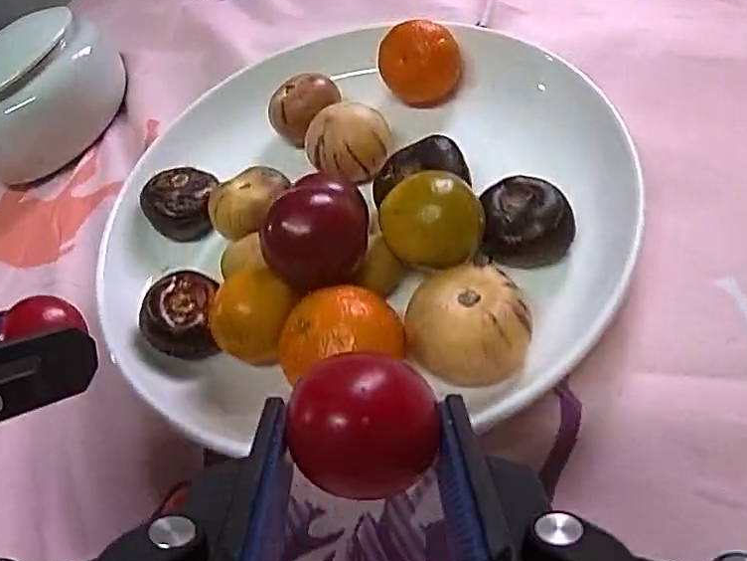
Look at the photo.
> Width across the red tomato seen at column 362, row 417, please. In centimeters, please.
2.8 centimeters
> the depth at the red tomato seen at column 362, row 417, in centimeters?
10.6 centimeters
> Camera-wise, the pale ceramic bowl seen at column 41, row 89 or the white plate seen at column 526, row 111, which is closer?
the white plate
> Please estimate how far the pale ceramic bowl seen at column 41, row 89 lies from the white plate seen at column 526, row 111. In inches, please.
11.9 inches
